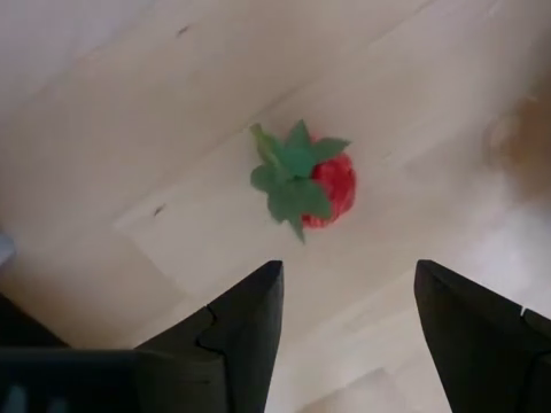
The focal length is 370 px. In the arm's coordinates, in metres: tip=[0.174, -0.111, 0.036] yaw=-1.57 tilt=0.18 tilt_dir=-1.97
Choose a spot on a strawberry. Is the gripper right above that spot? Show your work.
Strawberry: at (315, 188)
Spot straight below the gripper: (311, 209)
Offset right in the picture ≈ -0.005 m
Offset up in the picture ≈ 0.022 m
Picture right, in the arm's axes = (cos(yaw), sin(yaw)) = (cos(-1.57), sin(-1.57)) = (0.001, -1.000)
Picture up, in the arm's axes = (-sin(yaw), cos(yaw)) = (1.000, 0.001)
Move = offset right * picture right + offset up * picture up = -0.005 * (0.001, -1.000) + 0.022 * (1.000, 0.001) = (0.022, 0.005) m
Target = tip + move = (0.174, -0.111) + (0.022, 0.005) = (0.196, -0.106) m
Length of the move = sqrt(0.022^2 + 0.005^2) = 0.023 m
Lined up (within 0.02 m)? 0.023 >= 0.02, so no
